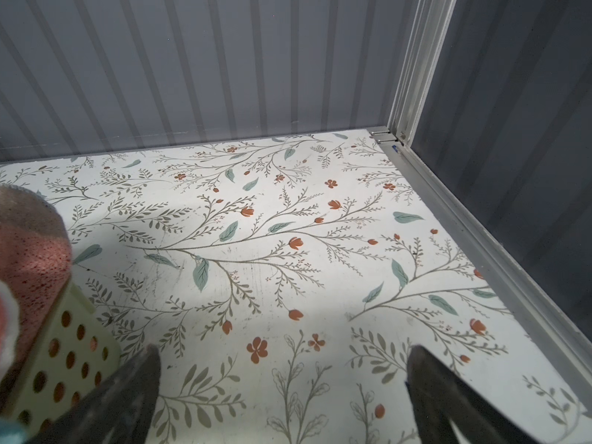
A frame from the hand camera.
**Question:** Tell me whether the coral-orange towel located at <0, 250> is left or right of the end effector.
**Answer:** left

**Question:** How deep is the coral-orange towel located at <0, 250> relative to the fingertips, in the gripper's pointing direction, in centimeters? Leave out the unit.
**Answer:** 3.7

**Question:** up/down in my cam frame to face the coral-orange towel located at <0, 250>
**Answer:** up

